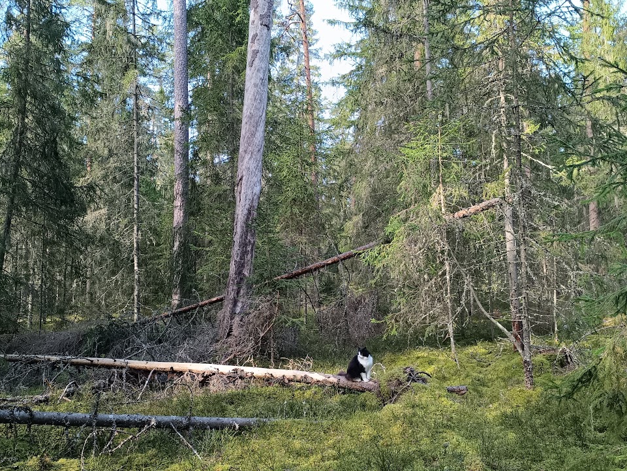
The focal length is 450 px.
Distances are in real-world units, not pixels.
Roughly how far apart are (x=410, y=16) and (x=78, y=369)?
11.7 m

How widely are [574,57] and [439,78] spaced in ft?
7.58

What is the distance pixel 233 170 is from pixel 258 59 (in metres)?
4.10

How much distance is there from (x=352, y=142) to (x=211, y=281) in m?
6.49

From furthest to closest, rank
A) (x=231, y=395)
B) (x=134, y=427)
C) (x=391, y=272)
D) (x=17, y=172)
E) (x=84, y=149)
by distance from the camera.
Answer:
1. (x=84, y=149)
2. (x=17, y=172)
3. (x=391, y=272)
4. (x=231, y=395)
5. (x=134, y=427)

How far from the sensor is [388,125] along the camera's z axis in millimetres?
12990

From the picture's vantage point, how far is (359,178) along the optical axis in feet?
44.5

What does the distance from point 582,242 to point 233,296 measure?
6742 mm

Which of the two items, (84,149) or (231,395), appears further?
(84,149)

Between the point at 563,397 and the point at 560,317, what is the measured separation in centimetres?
498

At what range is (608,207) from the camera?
50.5ft

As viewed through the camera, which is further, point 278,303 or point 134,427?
point 278,303

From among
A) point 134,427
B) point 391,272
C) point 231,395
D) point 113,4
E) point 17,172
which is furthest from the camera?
point 113,4

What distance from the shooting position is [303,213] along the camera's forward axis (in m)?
12.9

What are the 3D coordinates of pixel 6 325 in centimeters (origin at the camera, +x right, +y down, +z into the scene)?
(-773, 226, 1137)

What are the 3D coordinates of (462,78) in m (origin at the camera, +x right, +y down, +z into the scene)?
(2.55, -2.69, 7.64)

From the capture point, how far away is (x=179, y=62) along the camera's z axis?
46.0 feet

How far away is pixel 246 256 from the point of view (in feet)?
31.8

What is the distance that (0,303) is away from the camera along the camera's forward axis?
429 inches

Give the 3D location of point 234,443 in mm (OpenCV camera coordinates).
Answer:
(-922, 2414, 5336)

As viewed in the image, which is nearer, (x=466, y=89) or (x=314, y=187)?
(x=466, y=89)

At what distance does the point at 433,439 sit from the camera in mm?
5500

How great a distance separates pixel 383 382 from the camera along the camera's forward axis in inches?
304
